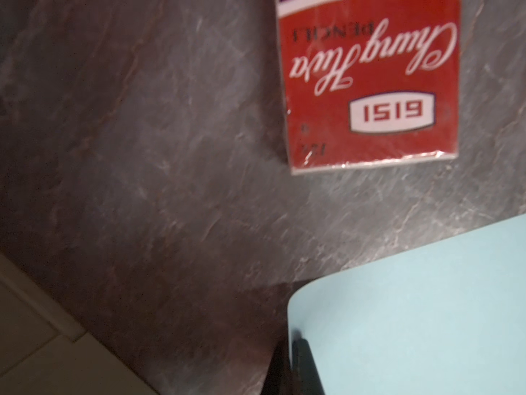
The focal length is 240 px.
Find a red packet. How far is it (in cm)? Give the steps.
Pixel: (370, 57)
Edges: (284, 86), (458, 86)
Apparent size = 458 − 284 = 174 px
Physical size ≈ 4.6 cm
Distance from the camera = focal length × physical size / apparent size = 240 × 4.6 / 174 = 6.3 cm
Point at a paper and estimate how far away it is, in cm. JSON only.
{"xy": [435, 331], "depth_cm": 9.5}
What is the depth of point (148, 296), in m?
0.094
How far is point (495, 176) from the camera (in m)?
0.084
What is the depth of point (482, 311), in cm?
9.3
